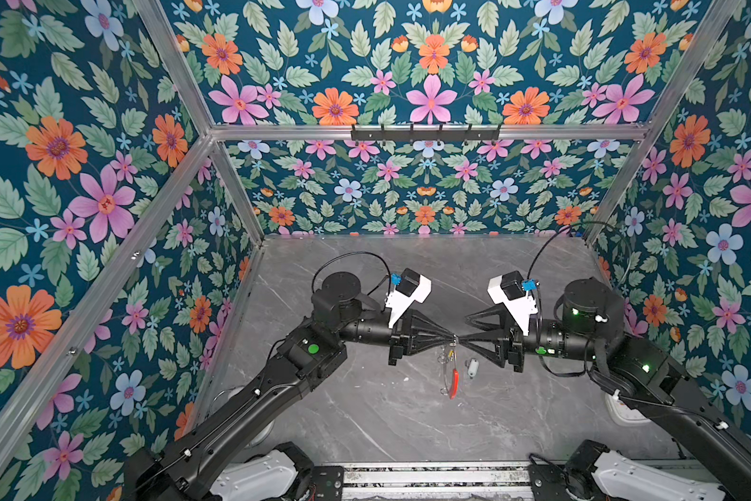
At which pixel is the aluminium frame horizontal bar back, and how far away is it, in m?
(631, 133), 0.953 m
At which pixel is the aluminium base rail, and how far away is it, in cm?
(469, 485), 76.4 cm
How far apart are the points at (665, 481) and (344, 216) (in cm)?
104.1
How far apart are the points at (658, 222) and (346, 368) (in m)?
0.933
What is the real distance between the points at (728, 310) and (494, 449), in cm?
59.3
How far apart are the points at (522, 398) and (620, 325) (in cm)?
48.9
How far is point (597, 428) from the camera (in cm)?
83.6
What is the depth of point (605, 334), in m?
0.451
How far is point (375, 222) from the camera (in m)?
1.226
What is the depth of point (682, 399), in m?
0.424
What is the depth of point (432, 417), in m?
0.852
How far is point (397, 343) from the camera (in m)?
0.524
